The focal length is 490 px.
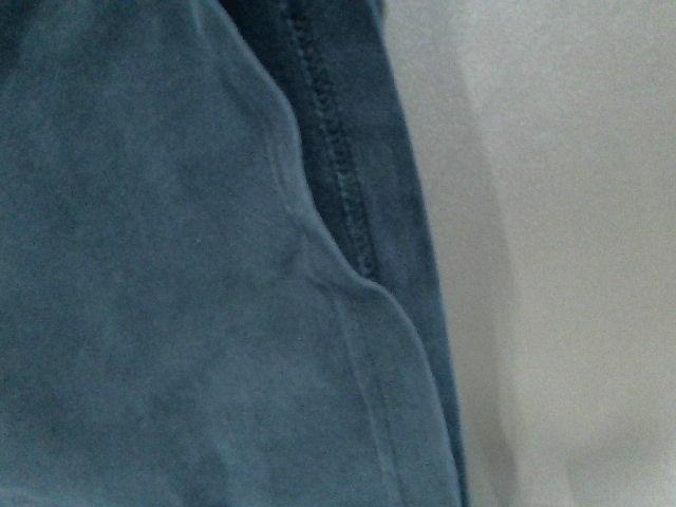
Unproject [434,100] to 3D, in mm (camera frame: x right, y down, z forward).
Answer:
(25, -40, 128)

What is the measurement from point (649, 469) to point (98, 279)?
169 mm

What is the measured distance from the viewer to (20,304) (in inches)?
5.96

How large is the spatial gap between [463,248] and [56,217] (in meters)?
0.120

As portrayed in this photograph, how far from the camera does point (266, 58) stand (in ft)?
0.402

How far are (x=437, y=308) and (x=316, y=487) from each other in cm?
6.6

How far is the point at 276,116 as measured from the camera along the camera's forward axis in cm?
12.5

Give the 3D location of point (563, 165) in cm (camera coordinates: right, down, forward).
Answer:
(5.8, -2.2, 12.6)

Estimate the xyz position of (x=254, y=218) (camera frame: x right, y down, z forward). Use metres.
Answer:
(-0.023, -0.009, 0.133)

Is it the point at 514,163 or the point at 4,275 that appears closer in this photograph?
the point at 514,163

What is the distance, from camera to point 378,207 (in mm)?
130

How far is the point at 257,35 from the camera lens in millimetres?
122

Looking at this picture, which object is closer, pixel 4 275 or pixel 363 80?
pixel 363 80

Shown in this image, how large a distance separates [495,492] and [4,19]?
0.196m

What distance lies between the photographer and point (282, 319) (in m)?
0.139

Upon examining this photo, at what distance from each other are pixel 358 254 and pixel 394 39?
0.057 metres

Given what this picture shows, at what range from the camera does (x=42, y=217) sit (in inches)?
5.80

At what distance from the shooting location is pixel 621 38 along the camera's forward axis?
4.64 inches

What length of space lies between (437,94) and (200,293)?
3.39 inches

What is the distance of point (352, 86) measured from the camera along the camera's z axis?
0.122 m
